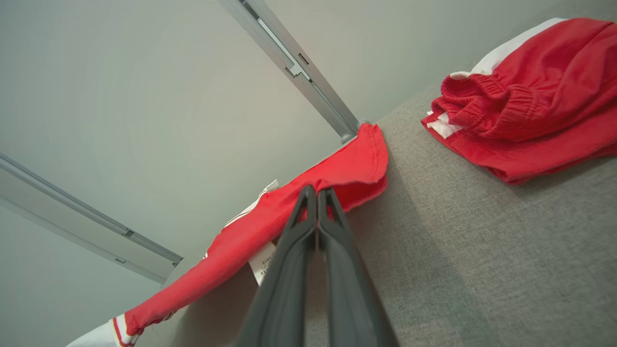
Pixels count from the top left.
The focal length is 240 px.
How far is pixel (248, 155) from me, looking through this camera?
=> 29.1 inches or so.
Give an estimate of the distance between pixel (372, 46) and pixel (248, 155).
=> Close to 18.0 inches.
I'd like to know the distance between pixel (204, 148) and pixel (195, 210).
=> I'd say 11.0 inches.
Please verify whether the lens is less than 50 inches from pixel (204, 148). Return a boolean.
=> true
What is the depth value of pixel (182, 335)?
=> It's 14.0 inches away.
Which of these two is further from the camera: pixel (109, 280), pixel (378, 219)?
=> It's pixel (109, 280).
Quick one: pixel (372, 46) nearer the lens than pixel (195, 210)? Return a boolean.
=> true
Let me check the distance from pixel (182, 335) to pixel (378, 219).
=> Estimated: 14.0 inches.
